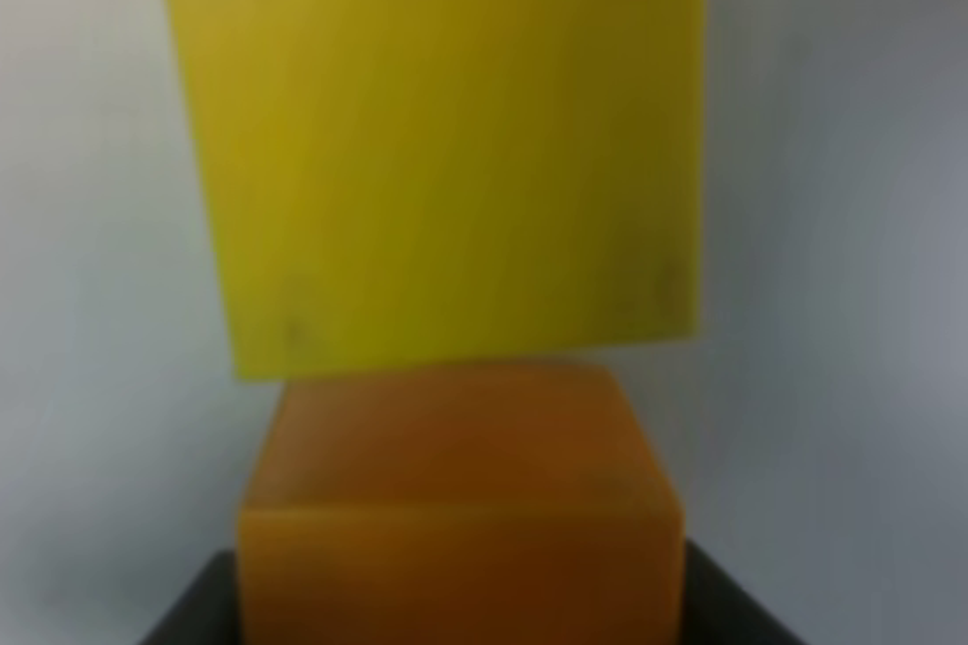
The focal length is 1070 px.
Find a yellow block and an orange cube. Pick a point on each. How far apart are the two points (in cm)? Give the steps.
Yellow block: at (445, 106), depth ~ 9.2 cm
Orange cube: at (464, 547), depth ~ 10.6 cm
Difference across the image ~ 4.1 cm
Depth difference = 10.6 - 9.2 = 1.4 cm
Straight-line distance = sqrt(difference across the image**2 + depth difference**2) = sqrt(4.1**2 + 1.4**2) = 4.3 cm
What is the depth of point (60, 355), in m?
0.129
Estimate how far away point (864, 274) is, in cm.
13.0
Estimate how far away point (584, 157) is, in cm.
9.4
